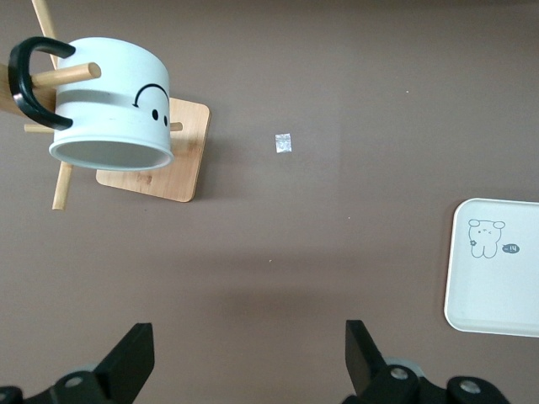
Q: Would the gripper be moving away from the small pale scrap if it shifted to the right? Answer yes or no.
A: No.
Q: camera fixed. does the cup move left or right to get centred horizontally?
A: Right.
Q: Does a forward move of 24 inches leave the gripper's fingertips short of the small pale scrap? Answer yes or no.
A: No.
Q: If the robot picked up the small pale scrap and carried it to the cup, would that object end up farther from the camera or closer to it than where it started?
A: Closer.
